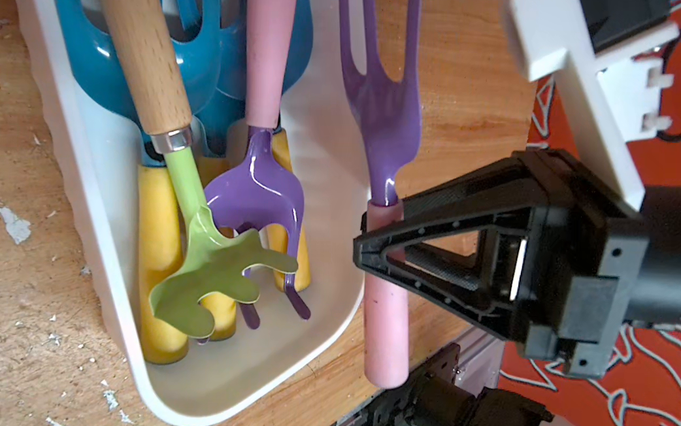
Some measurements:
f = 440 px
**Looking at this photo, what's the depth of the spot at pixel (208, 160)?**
23.6cm

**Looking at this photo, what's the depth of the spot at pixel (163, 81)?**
19.0cm

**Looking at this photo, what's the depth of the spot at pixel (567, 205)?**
18.3cm

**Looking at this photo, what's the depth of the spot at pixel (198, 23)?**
22.0cm

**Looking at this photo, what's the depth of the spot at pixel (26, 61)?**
18.0cm

